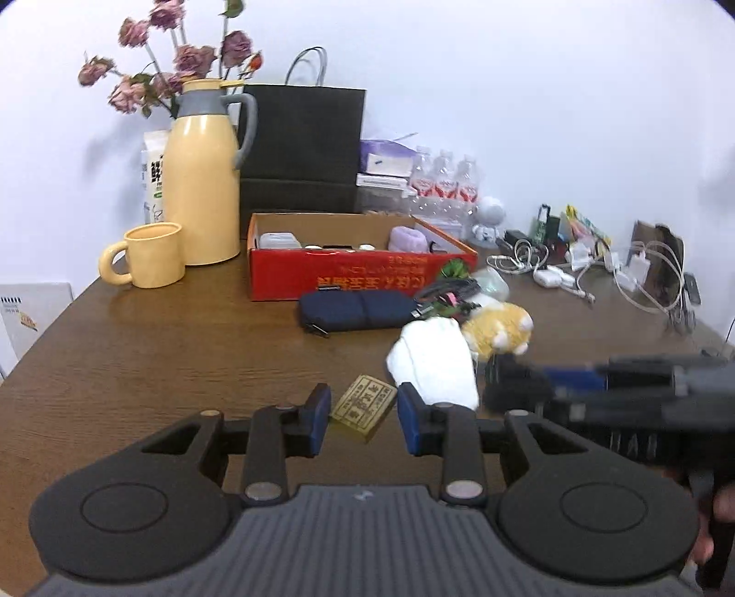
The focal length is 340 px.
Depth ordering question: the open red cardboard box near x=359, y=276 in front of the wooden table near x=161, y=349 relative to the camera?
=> nope
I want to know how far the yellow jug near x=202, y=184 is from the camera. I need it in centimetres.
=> about 46.6 centimetres
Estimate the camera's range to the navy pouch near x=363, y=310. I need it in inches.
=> about 15.6 inches
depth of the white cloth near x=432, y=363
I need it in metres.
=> about 0.317 metres
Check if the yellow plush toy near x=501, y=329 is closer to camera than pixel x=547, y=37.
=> yep
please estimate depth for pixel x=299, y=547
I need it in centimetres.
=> about 4.4 centimetres
